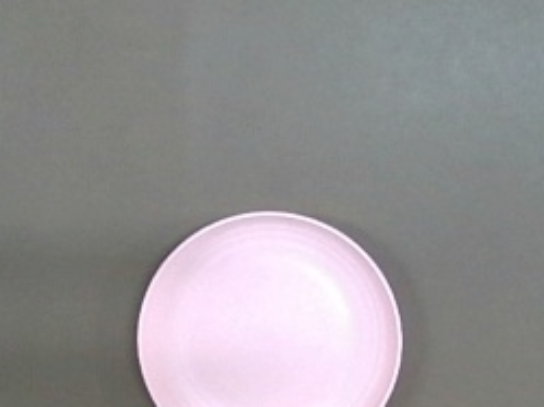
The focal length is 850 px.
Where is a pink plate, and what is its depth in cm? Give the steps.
Position in the image: (268, 342)
Opposite edges: (138, 340), (401, 340)
Span in the image = 401 - 138 = 263 px
Actual span: about 19.7 cm
Distance from the camera = focal length * actual span / span in the image = 850 * 19.7 / 263 = 63.7 cm
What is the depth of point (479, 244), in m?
0.639
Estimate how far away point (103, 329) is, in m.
0.655
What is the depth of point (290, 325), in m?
0.642
